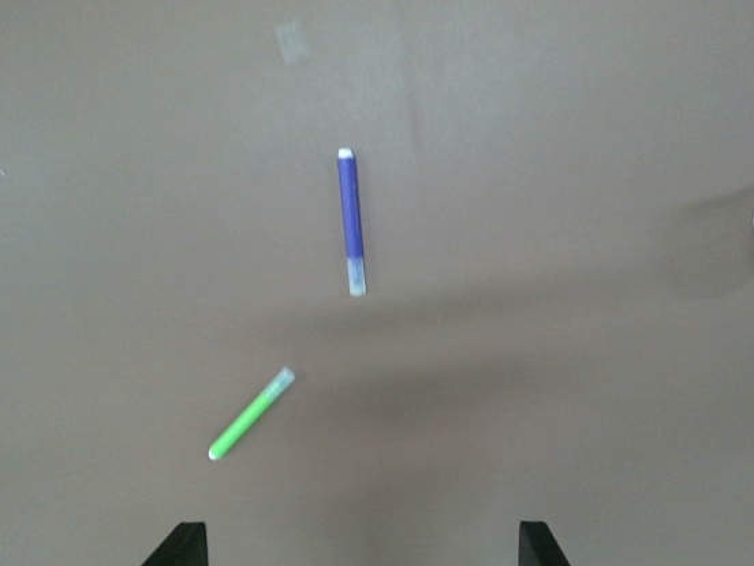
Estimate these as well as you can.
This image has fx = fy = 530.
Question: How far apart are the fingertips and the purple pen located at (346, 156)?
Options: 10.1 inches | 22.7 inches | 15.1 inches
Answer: 15.1 inches

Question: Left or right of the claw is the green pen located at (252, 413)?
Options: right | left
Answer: left

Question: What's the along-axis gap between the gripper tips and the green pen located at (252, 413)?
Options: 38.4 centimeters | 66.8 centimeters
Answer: 38.4 centimeters

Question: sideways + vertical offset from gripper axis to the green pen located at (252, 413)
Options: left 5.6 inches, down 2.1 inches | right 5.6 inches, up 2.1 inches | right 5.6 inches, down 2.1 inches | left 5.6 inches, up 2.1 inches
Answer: left 5.6 inches, down 2.1 inches

